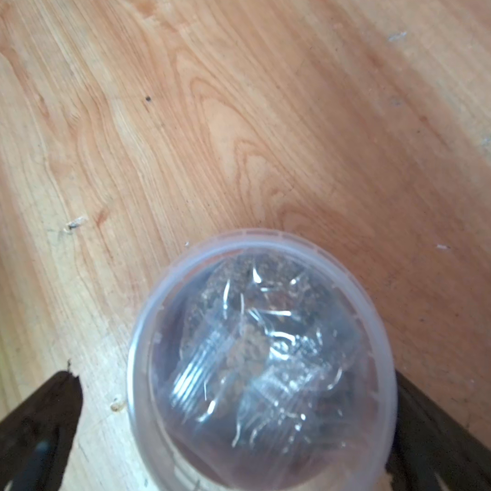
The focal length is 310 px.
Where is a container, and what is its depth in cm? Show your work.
Position in the image: (263, 383)
Edge pixels: (128, 361), (392, 361)
Apparent span = 392 − 128 = 264 px
Physical span ≈ 6.8 cm
Depth = focal length × physical span ÷ apparent span = 310 × 6.8 ÷ 264 = 8.0 cm
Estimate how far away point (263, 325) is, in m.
0.081
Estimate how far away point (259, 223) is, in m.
0.152
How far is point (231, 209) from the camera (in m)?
0.154
